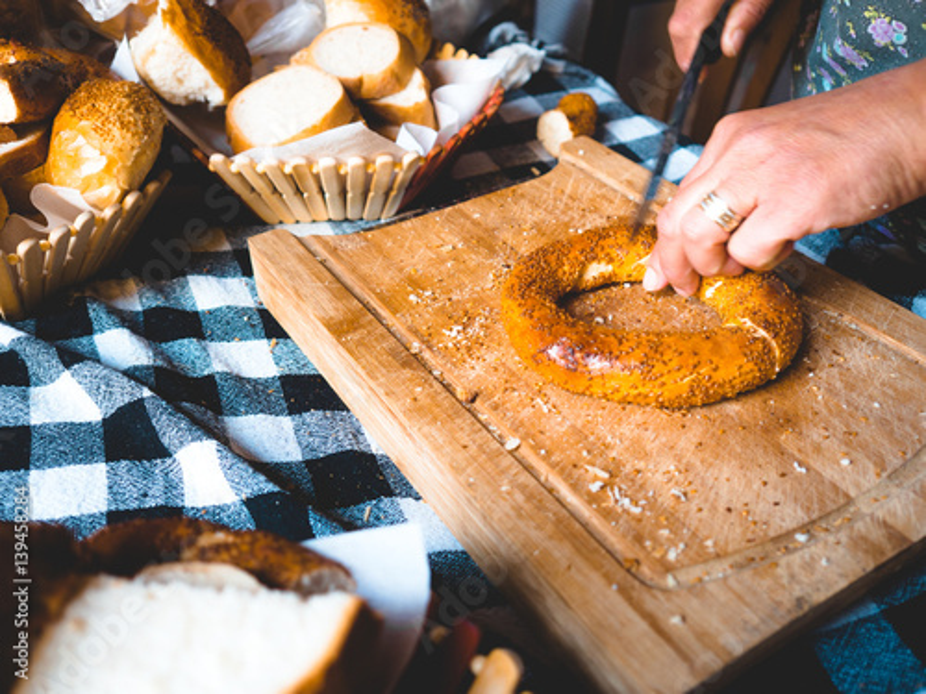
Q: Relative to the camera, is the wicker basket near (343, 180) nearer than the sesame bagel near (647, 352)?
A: No
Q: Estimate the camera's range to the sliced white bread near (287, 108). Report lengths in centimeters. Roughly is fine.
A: 61 centimeters
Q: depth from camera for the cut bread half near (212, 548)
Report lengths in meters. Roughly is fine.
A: 0.35 meters
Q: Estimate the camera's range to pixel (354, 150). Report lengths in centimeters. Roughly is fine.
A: 61 centimeters
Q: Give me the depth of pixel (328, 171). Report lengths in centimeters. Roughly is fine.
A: 58 centimeters
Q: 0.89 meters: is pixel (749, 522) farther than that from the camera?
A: No
